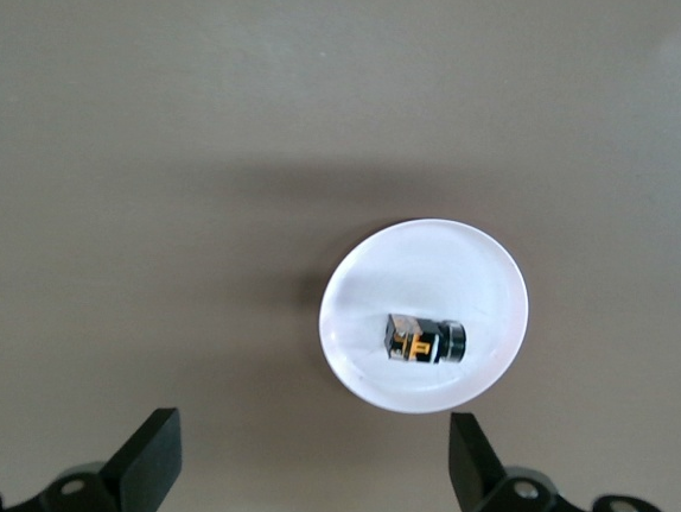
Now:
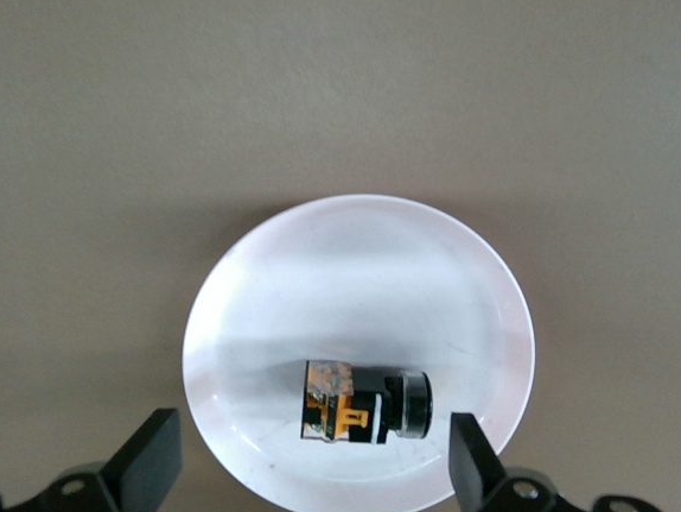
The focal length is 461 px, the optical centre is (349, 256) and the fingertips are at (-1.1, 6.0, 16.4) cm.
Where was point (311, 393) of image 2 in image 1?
[397, 333]
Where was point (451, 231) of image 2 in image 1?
[483, 240]
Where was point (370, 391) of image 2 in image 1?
[432, 333]
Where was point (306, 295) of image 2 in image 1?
[391, 274]
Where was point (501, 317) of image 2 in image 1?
[509, 295]
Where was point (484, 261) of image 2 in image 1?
[502, 260]
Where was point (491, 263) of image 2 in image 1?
[506, 261]
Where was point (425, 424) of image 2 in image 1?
[461, 354]
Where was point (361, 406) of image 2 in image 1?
[426, 341]
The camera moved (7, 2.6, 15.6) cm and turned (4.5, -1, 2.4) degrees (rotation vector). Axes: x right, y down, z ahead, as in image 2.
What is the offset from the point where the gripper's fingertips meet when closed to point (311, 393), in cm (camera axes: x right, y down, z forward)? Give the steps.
In image 1: (397, 333)
Lens distortion: small
Without the rotation = (397, 333) rotated by (-4.5, 1, -2.4) degrees = (410, 369)
Shift in x = 410 - 311 = 99 px
Pixels from centre = 410 - 349 = 61 px
Depth = (focal length · move right - pixels from centre · move ahead) / shift = (461 · 7 - 61 · 15.6) / 99 = (3227 - 951.6) / 99 = 2275.4 / 99 = 23.0 cm
Right of the camera = (x - centre x) · depth / focal length = (311 - 349) · 23.0 / 461 = -1.9 cm
Down from the camera = (y - centre y) · depth / focal length = (393 - 256) · 23.0 / 461 = 6.8 cm
Offset = (right, down, depth) - fingertips = (-1.9, 6.8, 23.0) - (-1.1, 6.0, 16.4) = (-0.8, 0.8, 6.6) cm
Between the fingers? no
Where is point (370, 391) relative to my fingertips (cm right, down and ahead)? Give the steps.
In image 1: (432, 333)
Lens distortion: small
Without the rotation = (432, 333) rotated by (-4.5, 1, -2.4) degrees = (446, 367)
Shift in x = 446 - 370 = 76 px
Pixels from centre = 446 - 349 = 97 px
Depth = (focal length · move right - pixels from centre · move ahead) / shift = (461 · 7 - 97 · 15.6) / 76 = (3227 - 1513.2) / 76 = 1713.8 / 76 = 22.6 cm
Right of the camera = (x - centre x) · depth / focal length = (370 - 349) · 22.6 / 461 = 1.0 cm
Down from the camera = (y - centre y) · depth / focal length = (391 - 256) · 22.6 / 461 = 6.6 cm
Offset = (right, down, depth) - fingertips = (1.0, 6.6, 22.6) - (-1.1, 6.0, 16.4) = (2.1, 0.6, 6.2) cm
Between the fingers? no
